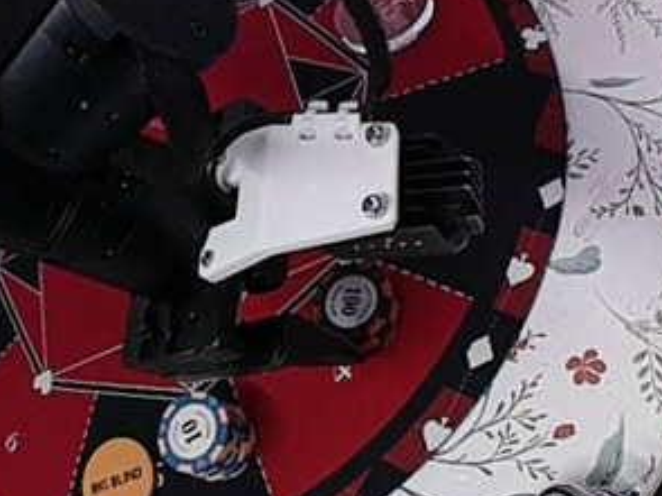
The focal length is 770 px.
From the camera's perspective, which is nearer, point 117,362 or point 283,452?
point 283,452

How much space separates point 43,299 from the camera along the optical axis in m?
0.468

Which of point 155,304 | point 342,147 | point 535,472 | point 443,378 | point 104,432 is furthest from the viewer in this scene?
point 104,432

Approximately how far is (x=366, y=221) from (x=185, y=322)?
0.083 metres

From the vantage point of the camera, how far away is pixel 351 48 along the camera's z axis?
444mm

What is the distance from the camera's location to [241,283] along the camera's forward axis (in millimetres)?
267

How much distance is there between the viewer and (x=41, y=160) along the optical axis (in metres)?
0.201

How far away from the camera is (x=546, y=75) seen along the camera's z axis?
38.1 cm

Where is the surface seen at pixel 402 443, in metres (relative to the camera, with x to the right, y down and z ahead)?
(0.033, 0.088, 0.338)

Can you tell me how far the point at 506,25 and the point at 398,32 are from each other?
0.202ft

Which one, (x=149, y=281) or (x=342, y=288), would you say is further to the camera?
(x=342, y=288)

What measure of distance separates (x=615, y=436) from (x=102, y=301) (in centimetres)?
30.0

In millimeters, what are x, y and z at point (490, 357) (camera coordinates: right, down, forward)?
(72, 48, 336)

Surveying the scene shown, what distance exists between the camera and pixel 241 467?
360 mm

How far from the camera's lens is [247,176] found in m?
0.260

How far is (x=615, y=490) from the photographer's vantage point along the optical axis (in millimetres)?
293

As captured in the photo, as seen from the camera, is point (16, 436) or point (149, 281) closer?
point (149, 281)

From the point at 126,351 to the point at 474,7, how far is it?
27.2cm

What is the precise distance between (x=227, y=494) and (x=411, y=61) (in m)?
0.252

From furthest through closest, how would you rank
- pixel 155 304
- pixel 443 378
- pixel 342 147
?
pixel 443 378 → pixel 155 304 → pixel 342 147

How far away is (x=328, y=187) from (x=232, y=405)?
0.569 feet

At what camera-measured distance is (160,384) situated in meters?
0.404

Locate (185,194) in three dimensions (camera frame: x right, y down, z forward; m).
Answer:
(-0.049, -0.018, 0.257)
